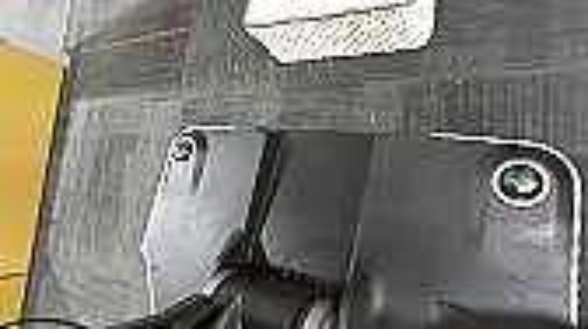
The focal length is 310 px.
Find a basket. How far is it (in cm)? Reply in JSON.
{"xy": [348, 22], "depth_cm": 62.4}
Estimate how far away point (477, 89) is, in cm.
62.5
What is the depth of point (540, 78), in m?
0.577
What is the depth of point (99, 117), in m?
1.226
